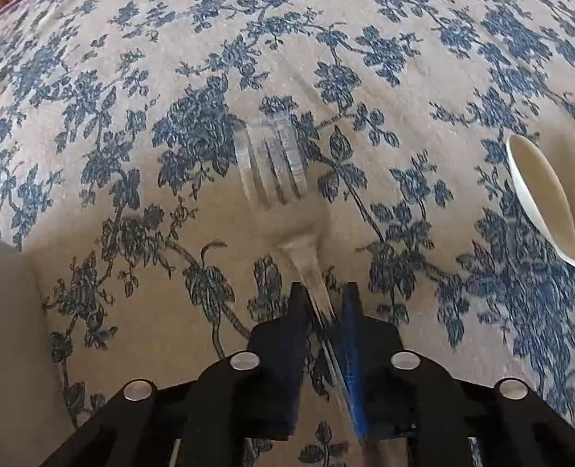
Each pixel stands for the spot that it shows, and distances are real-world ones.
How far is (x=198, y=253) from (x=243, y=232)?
0.83 inches

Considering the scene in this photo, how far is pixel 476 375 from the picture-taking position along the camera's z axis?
0.369 ft

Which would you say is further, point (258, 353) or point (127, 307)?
point (127, 307)

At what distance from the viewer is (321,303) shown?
0.430 feet

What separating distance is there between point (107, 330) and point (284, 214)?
0.094 m

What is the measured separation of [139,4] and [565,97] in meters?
0.340

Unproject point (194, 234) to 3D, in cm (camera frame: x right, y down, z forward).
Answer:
(-4.0, 0.1, 14.8)

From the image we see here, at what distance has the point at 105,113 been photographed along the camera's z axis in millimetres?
186

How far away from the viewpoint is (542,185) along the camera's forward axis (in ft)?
0.403

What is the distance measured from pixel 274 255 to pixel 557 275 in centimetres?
12.6

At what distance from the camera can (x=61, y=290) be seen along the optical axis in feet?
0.474

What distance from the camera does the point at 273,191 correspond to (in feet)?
0.498

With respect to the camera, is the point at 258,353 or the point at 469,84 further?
the point at 469,84

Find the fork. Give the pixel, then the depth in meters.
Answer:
(294,218), 0.146 meters

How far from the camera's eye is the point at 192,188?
0.157 m

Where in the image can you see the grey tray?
(1, 304)

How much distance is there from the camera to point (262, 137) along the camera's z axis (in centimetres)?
16.4

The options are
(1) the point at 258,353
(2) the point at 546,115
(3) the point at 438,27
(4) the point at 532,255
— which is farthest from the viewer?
(3) the point at 438,27

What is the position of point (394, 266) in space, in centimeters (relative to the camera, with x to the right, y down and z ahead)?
(4.2, 1.4, 13.3)
